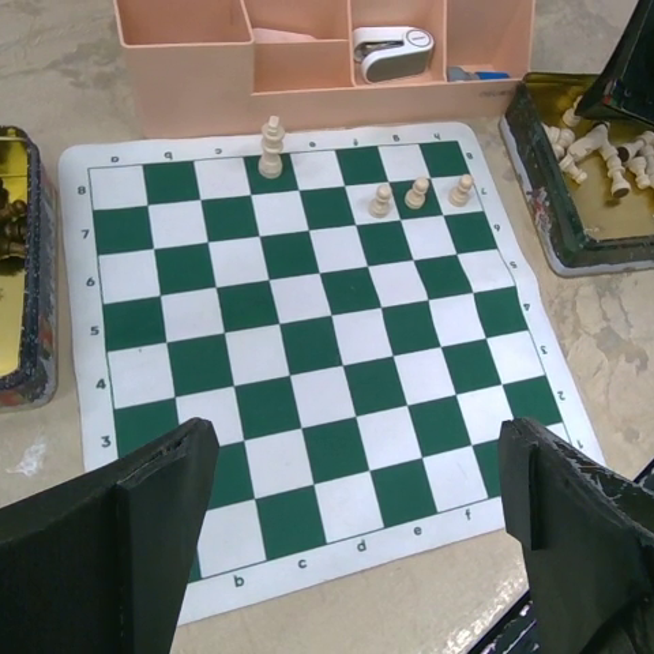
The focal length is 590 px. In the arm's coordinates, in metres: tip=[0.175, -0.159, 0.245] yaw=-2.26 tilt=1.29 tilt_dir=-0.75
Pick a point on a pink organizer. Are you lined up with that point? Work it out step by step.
Pink organizer: pixel (215, 81)
Going straight down, the gripper lands at: (302, 539)
Error right in the image ~ -0.086 m
Error up in the image ~ 0.296 m
Image right, in the arm's axes = (cos(yaw), sin(yaw)) = (cos(-2.26), sin(-2.26)) = (-0.636, -0.772)
Image up, in the arm's axes = (-sin(yaw), cos(yaw)) = (0.772, -0.636)
Move = error right * image right + error up * image up = -0.086 * (-0.636, -0.772) + 0.296 * (0.772, -0.636) = (0.283, -0.122) m
Goal = tip + move = (0.175, -0.159) + (0.283, -0.122) = (0.458, -0.281) m
Length of the move = sqrt(0.283**2 + (-0.122)**2) = 0.308 m
Lined up (within 0.02 m)? 0.308 >= 0.02, so no
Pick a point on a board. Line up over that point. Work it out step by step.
Board: pixel (304, 320)
Going straight down, the gripper lands at: (302, 539)
Error right in the image ~ -0.009 m
Error up in the image ~ 0.145 m
Image right, in the arm's axes = (cos(yaw), sin(yaw)) = (cos(-2.26), sin(-2.26)) = (-0.636, -0.772)
Image up, in the arm's axes = (-sin(yaw), cos(yaw)) = (0.772, -0.636)
Move = error right * image right + error up * image up = -0.009 * (-0.636, -0.772) + 0.145 * (0.772, -0.636) = (0.118, -0.085) m
Goal = tip + move = (0.175, -0.159) + (0.118, -0.085) = (0.293, -0.244) m
Length of the move = sqrt(0.118**2 + (-0.085)**2) = 0.145 m
Lined up before the move (within 0.02 m)? 0.145 >= 0.02, so no
